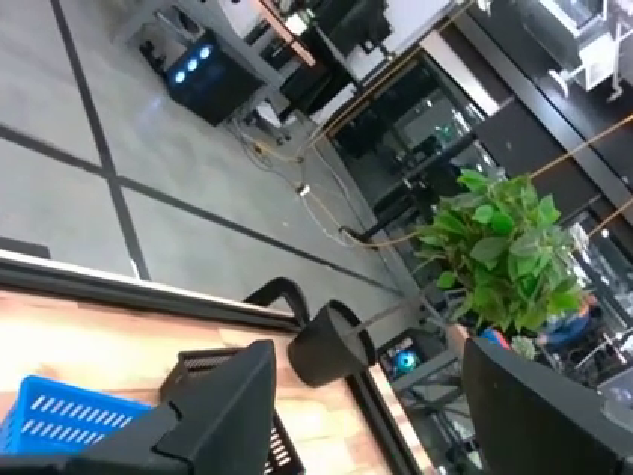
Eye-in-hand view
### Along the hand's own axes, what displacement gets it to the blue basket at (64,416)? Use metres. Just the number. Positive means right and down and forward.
(-0.202, 0.163, 0.201)

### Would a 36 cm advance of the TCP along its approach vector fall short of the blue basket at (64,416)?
No.

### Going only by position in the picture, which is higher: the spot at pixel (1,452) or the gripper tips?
The gripper tips.

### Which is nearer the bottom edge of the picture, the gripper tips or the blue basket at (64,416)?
The blue basket at (64,416).

